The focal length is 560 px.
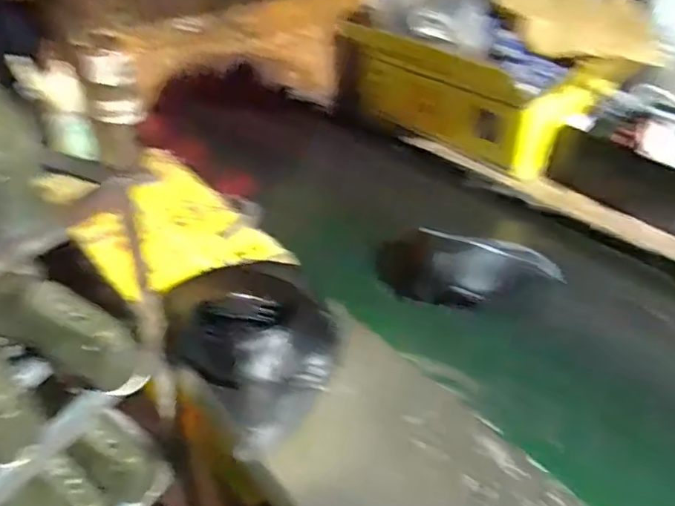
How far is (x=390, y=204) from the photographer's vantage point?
1309mm

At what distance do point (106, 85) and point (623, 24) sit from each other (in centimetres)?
91.5

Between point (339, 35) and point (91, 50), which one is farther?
point (339, 35)

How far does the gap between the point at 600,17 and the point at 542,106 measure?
0.249 m

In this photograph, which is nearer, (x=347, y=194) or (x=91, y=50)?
(x=91, y=50)

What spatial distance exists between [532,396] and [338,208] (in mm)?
801

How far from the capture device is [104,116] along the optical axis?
935 mm

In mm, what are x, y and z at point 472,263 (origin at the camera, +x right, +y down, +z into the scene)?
(179, 17, 763)

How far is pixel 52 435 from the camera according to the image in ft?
1.723

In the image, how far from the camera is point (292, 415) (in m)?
0.641

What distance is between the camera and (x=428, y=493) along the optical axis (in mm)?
548

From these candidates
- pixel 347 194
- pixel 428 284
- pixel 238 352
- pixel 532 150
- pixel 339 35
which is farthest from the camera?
pixel 347 194

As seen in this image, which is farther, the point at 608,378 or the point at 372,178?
the point at 372,178

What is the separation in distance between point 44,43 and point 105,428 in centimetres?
70.6

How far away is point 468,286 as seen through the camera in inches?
29.99

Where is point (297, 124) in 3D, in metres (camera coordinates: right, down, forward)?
(-0.101, -0.308, 1.388)

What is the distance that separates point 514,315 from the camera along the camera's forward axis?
2.379ft

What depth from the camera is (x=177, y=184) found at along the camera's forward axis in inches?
40.76

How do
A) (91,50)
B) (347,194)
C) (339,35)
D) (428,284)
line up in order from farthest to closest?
(347,194) → (339,35) → (91,50) → (428,284)

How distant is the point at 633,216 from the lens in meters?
0.961

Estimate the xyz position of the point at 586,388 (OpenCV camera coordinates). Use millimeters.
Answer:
(471, 261, 1081)

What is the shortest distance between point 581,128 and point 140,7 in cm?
79.3

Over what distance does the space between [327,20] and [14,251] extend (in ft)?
3.139
